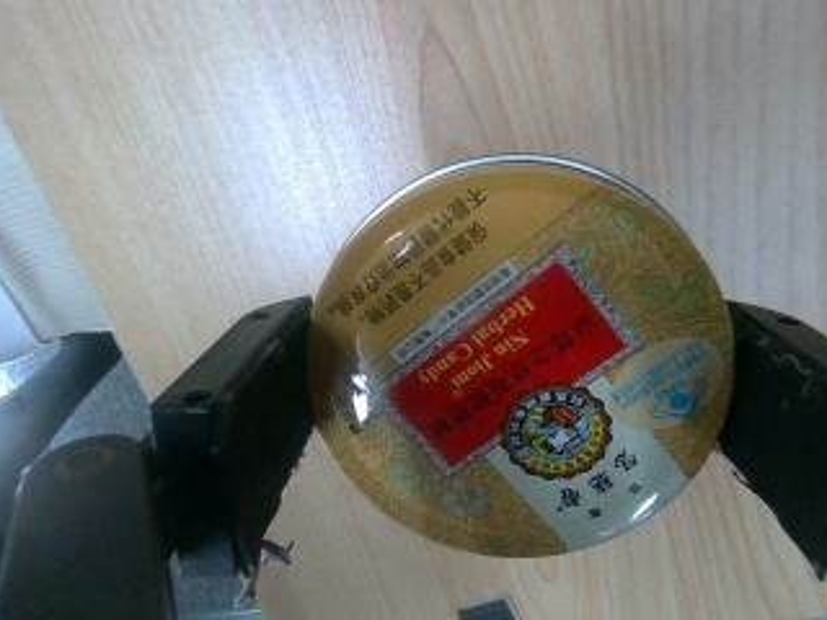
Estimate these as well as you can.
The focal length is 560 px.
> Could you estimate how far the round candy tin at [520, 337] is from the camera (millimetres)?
about 83 millimetres
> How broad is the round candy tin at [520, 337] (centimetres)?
about 6.5 centimetres
